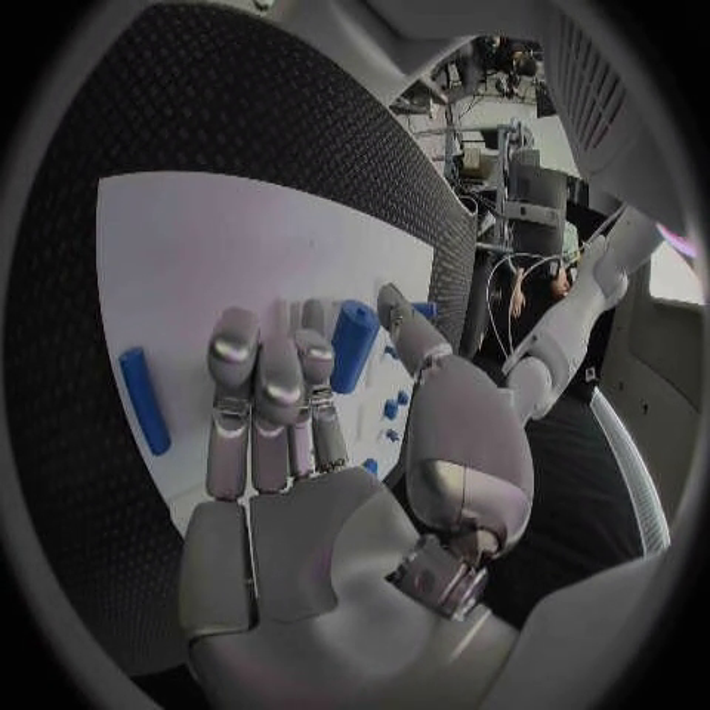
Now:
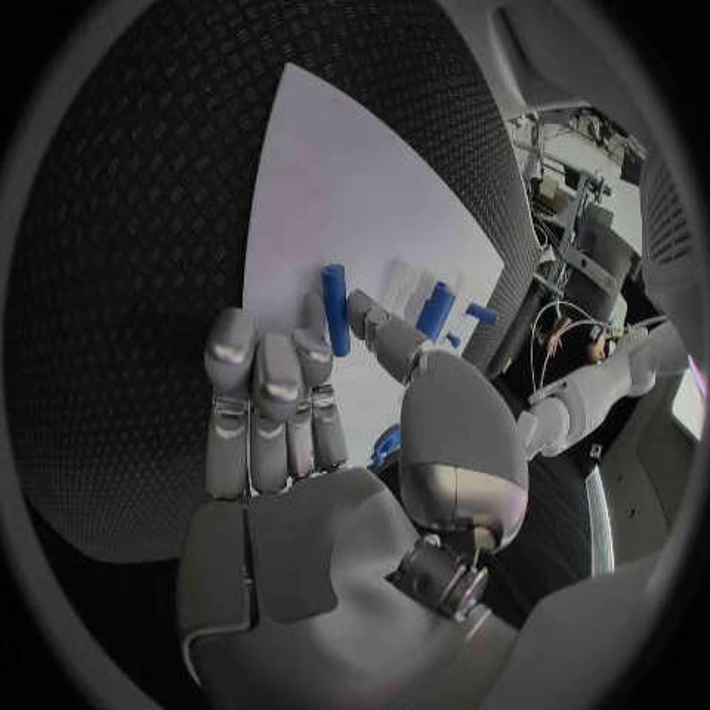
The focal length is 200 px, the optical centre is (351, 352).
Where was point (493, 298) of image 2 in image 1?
[434, 287]
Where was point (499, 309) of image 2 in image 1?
[446, 295]
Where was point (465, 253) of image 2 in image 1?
[380, 261]
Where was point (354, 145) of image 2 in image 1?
[198, 219]
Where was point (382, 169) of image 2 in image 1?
[238, 225]
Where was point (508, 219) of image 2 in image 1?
[425, 204]
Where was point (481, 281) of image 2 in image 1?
[413, 280]
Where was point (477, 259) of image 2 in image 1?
[398, 260]
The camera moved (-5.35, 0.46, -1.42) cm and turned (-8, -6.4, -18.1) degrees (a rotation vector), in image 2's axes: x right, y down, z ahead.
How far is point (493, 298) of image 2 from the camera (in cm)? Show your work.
Match in image 1: (434, 287)
Lens distortion: too large to triangulate
Depth by eye ≈ 33.6 cm
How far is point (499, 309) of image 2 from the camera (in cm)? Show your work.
Match in image 1: (446, 295)
Lens distortion: too large to triangulate
Depth by eye ≈ 40.1 cm
